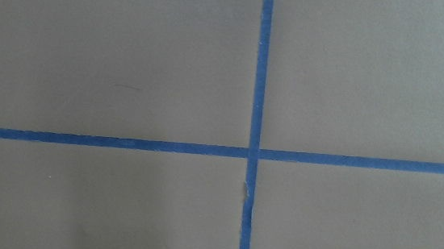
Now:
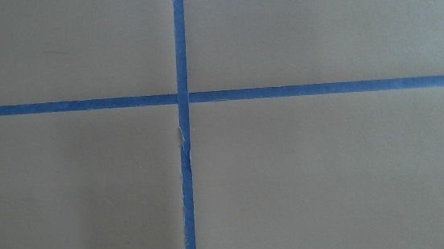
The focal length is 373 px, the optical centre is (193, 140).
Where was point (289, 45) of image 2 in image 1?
[366, 117]
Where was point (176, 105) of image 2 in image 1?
[245, 160]
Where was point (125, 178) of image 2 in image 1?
[183, 225]
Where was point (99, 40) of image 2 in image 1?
[176, 82]
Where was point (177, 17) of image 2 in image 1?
[258, 70]
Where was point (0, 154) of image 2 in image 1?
[56, 182]
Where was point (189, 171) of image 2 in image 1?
[248, 227]
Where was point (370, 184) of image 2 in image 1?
out of view
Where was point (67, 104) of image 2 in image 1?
[133, 142]
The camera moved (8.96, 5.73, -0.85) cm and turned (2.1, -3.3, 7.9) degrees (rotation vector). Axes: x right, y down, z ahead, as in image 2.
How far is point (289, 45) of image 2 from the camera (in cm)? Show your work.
Same point in image 1: (366, 117)
Lens distortion: small
With the camera's turn undone = (366, 117) rotated by (-2.1, 3.3, -7.9) degrees = (388, 105)
Disparity in x = 388 - 289 = 99 px
Pixels from centre = 388 - 193 = 195 px
Depth = (focal length * move right - pixels from centre * move ahead) / disparity = (373 * 8.96 - 195 * (-0.85)) / 99 = (3342.08 - (-165.75)) / 99 = 3507.83 / 99 = 35.4 cm
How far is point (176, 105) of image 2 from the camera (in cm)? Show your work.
Same point in image 1: (245, 160)
Lens distortion: small
With the camera's turn undone = (245, 160) rotated by (-2.1, 3.3, -7.9) degrees = (270, 165)
Disparity in x = 270 - 176 = 94 px
Pixels from centre = 270 - 193 = 77 px
Depth = (focal length * move right - pixels from centre * move ahead) / disparity = (373 * 8.96 - 77 * (-0.85)) / 94 = (3342.08 - (-65.45)) / 94 = 3407.53 / 94 = 36.3 cm
